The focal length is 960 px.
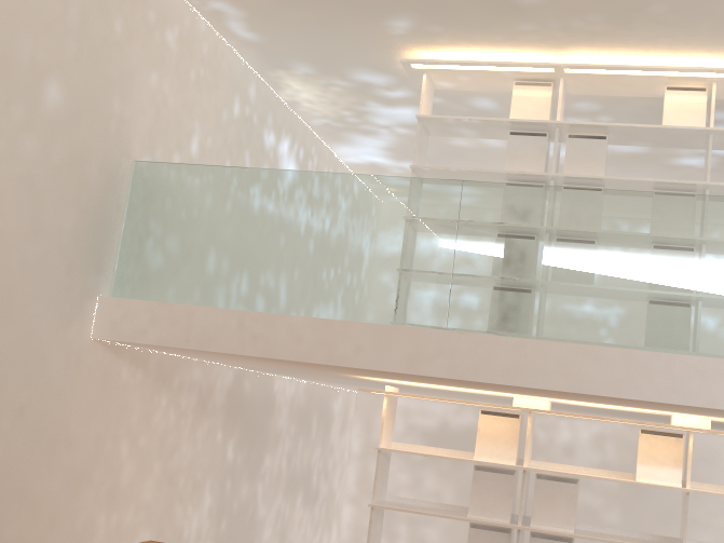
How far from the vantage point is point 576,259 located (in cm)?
455

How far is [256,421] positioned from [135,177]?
275 centimetres

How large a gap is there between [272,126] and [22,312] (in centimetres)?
316

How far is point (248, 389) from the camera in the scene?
717 centimetres

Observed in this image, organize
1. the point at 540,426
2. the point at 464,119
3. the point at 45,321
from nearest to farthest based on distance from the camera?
1. the point at 45,321
2. the point at 464,119
3. the point at 540,426

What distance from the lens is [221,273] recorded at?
500cm

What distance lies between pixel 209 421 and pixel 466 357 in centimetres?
263

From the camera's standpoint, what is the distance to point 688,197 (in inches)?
176

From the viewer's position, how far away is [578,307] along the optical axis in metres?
4.50

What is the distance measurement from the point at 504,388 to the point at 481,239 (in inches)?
29.6

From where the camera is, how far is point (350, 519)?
9.88m

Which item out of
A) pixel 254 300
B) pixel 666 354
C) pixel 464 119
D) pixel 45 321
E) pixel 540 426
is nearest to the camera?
pixel 666 354

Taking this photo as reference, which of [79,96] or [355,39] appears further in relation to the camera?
[355,39]

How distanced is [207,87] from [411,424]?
4936 millimetres

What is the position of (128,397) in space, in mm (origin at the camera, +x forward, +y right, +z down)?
(5444, -1313, 710)

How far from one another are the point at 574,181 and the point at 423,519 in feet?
16.4

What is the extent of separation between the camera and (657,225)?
4.47m

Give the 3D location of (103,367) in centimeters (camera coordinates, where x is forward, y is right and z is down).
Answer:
(515, -138, 51)

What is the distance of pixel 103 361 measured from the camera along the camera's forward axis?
202 inches

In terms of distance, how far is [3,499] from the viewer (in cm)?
442

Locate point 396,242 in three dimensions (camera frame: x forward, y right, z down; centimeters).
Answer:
(478, 17, -15)

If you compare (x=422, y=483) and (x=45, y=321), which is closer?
(x=45, y=321)

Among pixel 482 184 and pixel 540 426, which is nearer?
pixel 482 184
